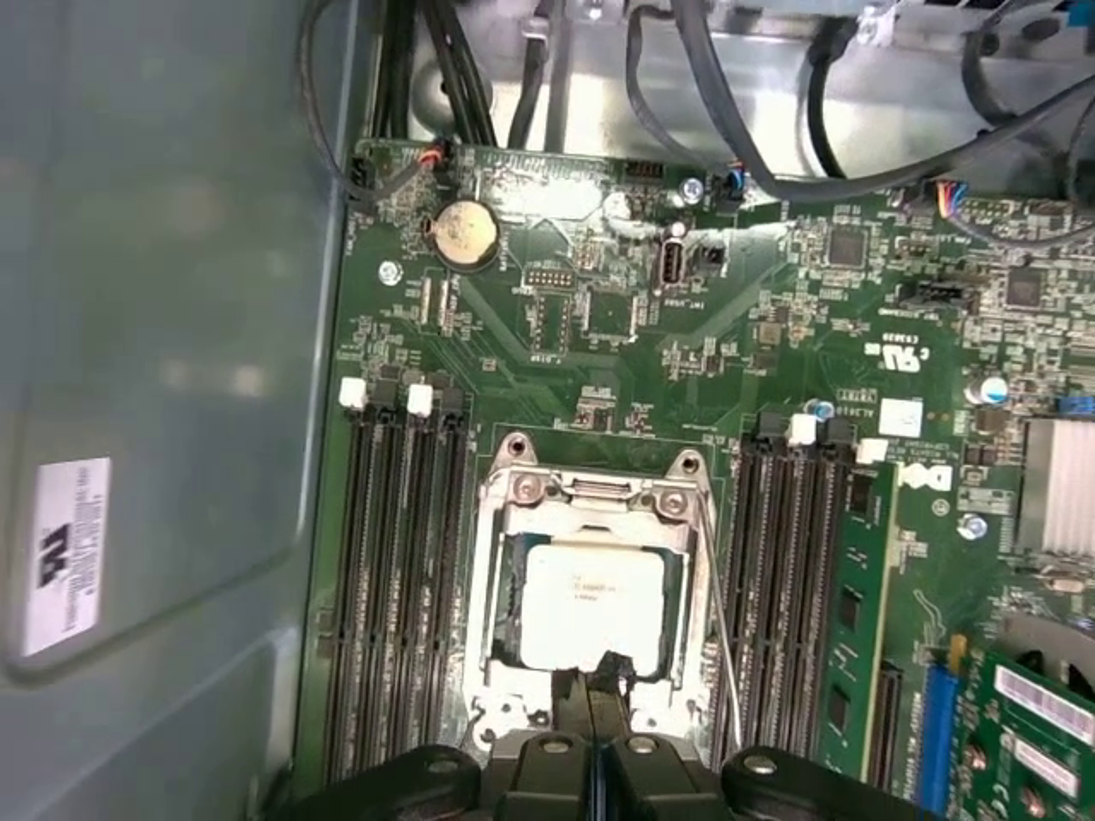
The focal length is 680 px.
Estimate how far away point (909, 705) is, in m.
0.220
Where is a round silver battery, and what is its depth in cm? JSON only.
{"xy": [464, 231], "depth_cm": 21.7}
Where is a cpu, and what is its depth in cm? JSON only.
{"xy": [591, 599], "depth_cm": 21.3}
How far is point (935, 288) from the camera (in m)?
0.211
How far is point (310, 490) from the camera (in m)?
0.218
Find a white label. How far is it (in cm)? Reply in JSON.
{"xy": [67, 555], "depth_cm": 11.1}
